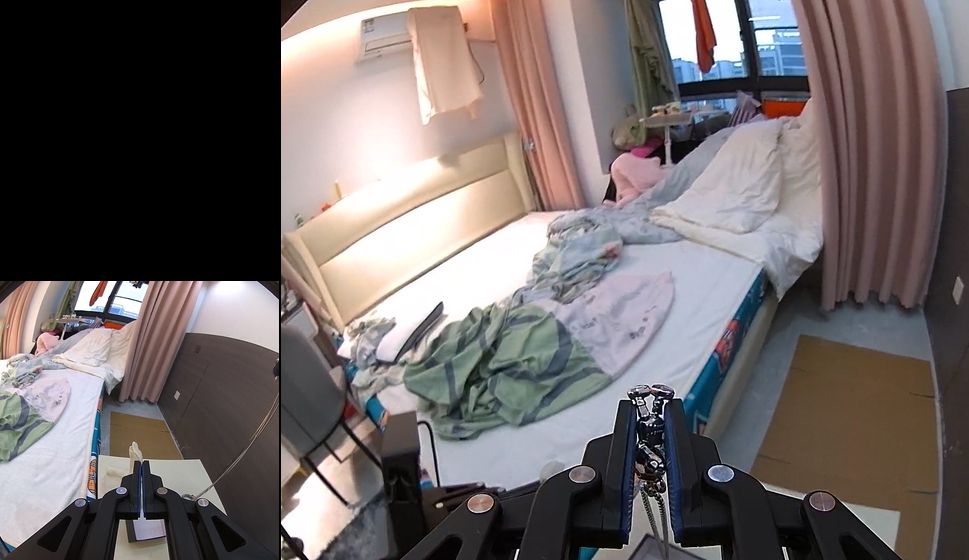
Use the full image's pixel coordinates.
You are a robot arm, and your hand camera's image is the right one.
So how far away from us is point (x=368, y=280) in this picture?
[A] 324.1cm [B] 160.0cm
B
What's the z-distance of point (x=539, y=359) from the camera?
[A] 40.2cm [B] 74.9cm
B
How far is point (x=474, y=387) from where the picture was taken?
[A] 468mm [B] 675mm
B
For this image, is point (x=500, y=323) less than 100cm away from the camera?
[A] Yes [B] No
A
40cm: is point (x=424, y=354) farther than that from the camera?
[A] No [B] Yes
B
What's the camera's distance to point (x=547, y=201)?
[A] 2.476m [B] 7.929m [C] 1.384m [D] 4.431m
A
